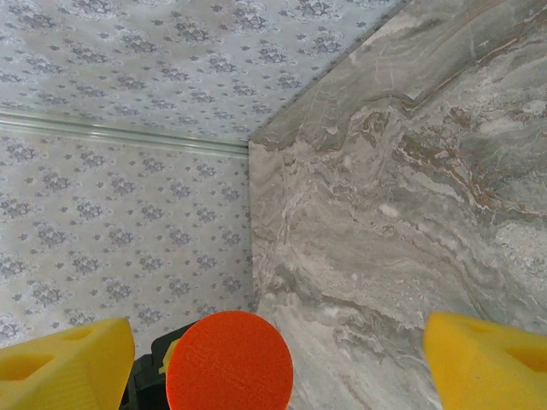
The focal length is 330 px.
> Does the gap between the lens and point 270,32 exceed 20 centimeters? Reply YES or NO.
YES
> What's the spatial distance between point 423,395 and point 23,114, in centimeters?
Roughly 84.6 centimeters
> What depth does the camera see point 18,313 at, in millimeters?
Roughly 631 millimeters
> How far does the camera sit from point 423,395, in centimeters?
Roughly 37.3 centimeters
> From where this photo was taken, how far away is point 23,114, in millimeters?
Roughly 675 millimeters
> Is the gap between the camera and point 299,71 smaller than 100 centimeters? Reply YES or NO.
YES
